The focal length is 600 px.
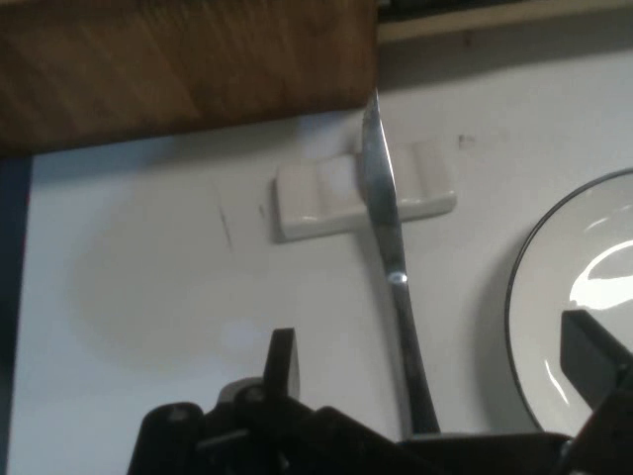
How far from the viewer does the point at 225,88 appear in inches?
13.93

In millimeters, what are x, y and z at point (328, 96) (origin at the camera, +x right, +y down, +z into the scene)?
(7, -87, 371)

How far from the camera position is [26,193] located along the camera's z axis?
0.385 m

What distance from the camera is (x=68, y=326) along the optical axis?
0.350 metres

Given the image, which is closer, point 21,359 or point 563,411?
point 563,411

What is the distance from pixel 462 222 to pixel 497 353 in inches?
3.05

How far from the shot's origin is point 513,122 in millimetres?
370

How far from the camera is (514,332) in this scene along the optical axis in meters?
0.301

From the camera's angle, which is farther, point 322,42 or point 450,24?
point 450,24

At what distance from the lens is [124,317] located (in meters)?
0.349

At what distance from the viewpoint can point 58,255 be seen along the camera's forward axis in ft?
1.202

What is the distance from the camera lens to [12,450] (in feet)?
1.079

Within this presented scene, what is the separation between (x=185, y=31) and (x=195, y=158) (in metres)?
0.094

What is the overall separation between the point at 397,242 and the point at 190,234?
0.410 ft

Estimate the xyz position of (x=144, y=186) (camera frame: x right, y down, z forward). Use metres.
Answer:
(-0.108, -0.032, 0.377)

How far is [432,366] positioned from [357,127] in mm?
155

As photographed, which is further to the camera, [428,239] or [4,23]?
[428,239]

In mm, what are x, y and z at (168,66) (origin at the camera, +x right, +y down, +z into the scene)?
(-81, -93, 330)

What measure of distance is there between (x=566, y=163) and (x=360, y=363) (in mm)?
170

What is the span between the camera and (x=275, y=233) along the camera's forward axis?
0.358m

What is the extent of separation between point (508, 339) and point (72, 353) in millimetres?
239
